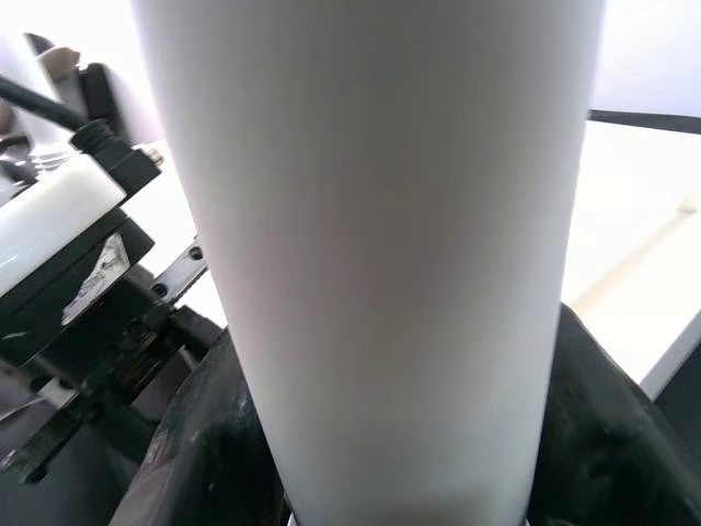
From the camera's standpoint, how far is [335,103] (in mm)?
43

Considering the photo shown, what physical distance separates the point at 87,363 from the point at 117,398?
0.63 inches

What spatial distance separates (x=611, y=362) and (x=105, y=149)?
0.413 feet

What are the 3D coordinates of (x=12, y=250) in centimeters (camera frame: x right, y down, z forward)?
(-7.2, -0.1, 9.4)

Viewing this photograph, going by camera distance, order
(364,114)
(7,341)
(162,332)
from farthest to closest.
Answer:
(162,332) → (7,341) → (364,114)

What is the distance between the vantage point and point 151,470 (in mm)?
55

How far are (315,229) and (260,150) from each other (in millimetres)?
10

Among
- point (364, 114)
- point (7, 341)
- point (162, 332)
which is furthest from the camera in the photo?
point (162, 332)

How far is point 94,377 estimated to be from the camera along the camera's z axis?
0.124 metres

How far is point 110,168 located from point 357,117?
9.7 cm

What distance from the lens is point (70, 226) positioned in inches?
3.95

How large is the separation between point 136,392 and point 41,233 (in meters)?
0.065

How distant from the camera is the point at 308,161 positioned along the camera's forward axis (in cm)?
4.6

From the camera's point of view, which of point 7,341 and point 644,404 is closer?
point 644,404

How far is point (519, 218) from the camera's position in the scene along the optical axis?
5.0 centimetres

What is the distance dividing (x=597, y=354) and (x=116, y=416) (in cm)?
13.1

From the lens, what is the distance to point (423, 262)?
0.050 meters

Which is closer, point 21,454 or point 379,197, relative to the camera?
point 379,197

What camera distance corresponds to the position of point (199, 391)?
61mm

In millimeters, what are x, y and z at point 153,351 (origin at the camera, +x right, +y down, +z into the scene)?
(-64, 31, 142)

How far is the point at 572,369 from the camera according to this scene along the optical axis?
6.1 cm

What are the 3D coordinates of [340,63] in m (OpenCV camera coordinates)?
(-0.001, -0.018, 0.041)

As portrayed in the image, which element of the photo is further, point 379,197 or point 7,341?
point 7,341
